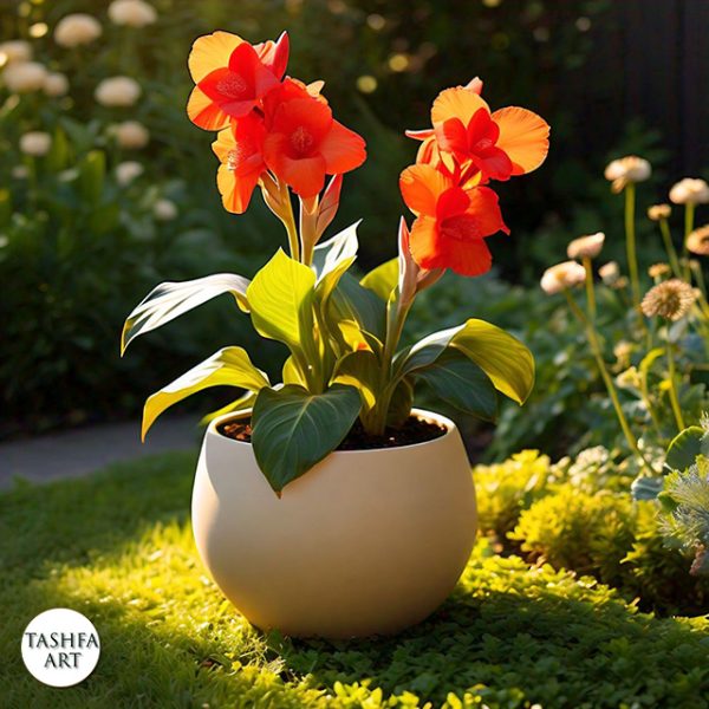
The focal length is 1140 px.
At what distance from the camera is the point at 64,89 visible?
527 centimetres

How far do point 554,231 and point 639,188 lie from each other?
52 cm

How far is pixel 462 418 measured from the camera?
424 centimetres

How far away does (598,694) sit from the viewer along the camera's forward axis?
6.34 feet

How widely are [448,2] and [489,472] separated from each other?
4.66 meters

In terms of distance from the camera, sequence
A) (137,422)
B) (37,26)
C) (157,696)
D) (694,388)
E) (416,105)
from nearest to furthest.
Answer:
(157,696) < (694,388) < (137,422) < (37,26) < (416,105)

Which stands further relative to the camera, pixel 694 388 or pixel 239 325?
pixel 239 325

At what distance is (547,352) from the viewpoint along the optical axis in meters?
3.80

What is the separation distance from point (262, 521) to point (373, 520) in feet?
0.68

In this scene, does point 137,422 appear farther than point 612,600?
Yes

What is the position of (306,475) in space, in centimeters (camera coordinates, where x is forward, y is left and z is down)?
(213, 9, 23)

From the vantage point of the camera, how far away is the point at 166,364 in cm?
493

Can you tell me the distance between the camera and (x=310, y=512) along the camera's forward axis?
6.96ft

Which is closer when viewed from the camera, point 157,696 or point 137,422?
point 157,696

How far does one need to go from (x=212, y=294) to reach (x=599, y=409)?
1.52 metres

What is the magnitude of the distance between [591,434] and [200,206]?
3.05 m

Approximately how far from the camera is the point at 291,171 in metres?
2.10

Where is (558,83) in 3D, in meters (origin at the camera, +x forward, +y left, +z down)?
(6.91, -1.23, -1.64)

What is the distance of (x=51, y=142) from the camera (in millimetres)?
5125

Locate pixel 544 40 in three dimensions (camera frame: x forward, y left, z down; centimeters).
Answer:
(695, -116, -191)

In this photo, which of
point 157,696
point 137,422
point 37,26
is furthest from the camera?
point 37,26

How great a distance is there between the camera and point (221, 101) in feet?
6.91

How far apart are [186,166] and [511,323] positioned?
2257mm
